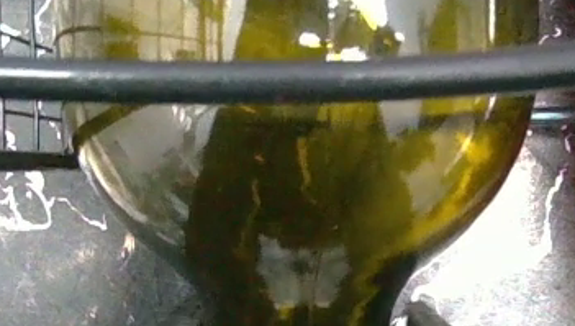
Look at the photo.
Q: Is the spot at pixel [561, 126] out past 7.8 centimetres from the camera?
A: yes
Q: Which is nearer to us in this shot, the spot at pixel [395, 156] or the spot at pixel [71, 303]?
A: the spot at pixel [395, 156]
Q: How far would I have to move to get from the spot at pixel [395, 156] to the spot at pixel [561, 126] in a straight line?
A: about 8.5 centimetres
